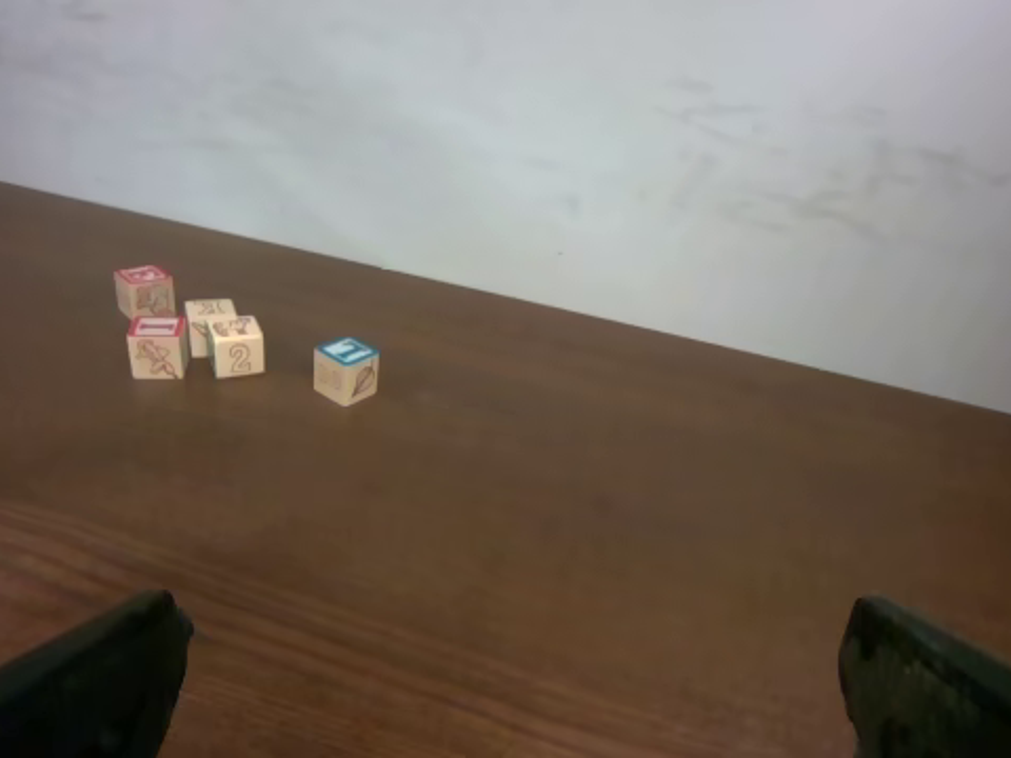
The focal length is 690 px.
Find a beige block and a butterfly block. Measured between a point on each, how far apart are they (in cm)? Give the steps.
Beige block: pixel (344, 358), depth ≈ 43.5 cm
Butterfly block: pixel (232, 333), depth ≈ 44.2 cm
Gap across the image ≈ 7.6 cm
Depth gap = 44.2 − 43.5 = 0.7 cm
Total distance = √(gap across the image² + depth gap²) = √(7.6² + 0.7²) = 7.6 cm
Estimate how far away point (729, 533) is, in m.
0.391
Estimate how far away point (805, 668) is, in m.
0.314
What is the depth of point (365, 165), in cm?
61.4
